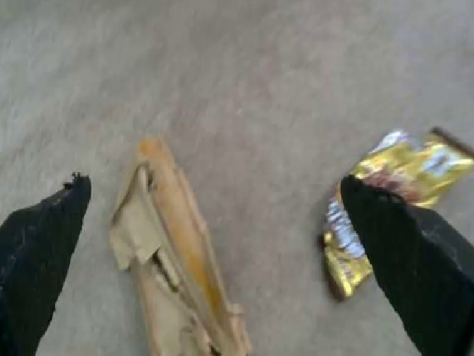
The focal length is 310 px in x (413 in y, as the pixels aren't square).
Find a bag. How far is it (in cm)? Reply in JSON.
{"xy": [180, 263], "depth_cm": 26.1}
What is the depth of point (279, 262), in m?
0.32
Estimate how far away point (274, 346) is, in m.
0.29
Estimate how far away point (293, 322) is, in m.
0.30
